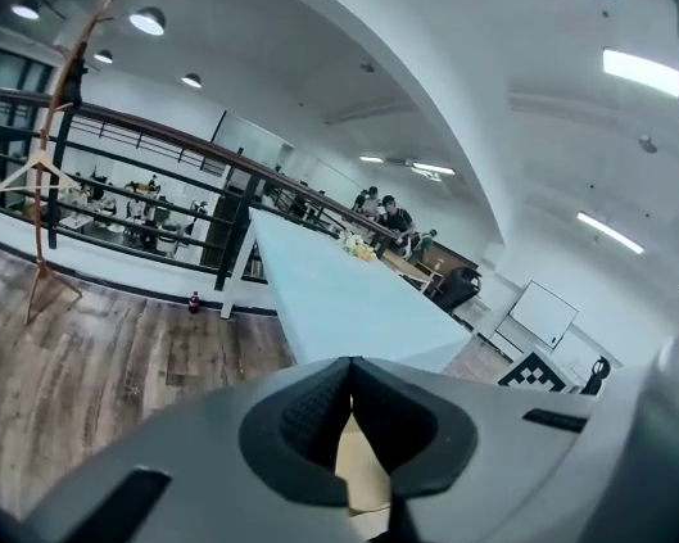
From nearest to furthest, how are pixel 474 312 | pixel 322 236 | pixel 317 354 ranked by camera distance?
pixel 317 354
pixel 322 236
pixel 474 312

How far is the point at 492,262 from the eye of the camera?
372.1 centimetres

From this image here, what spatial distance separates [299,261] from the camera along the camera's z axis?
0.688 metres

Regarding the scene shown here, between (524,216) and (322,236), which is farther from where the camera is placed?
(524,216)

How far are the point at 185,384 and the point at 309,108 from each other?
701.0 centimetres

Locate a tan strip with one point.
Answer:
(357,460)

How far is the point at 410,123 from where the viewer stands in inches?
135.08

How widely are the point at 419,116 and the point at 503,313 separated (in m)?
4.496

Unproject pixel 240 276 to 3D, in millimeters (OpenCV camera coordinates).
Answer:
(-598, 34, 1111)

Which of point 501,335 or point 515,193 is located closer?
point 515,193

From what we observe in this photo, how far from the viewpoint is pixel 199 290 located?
1.165 meters

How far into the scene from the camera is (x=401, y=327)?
0.606 meters

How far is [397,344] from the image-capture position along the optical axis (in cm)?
49.7

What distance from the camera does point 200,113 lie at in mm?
3996

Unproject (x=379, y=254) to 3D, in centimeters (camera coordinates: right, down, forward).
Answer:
(38.8, -16.2, 186.2)

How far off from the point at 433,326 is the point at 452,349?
0.185m

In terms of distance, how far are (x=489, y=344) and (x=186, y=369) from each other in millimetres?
4924

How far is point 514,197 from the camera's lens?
270.6 centimetres
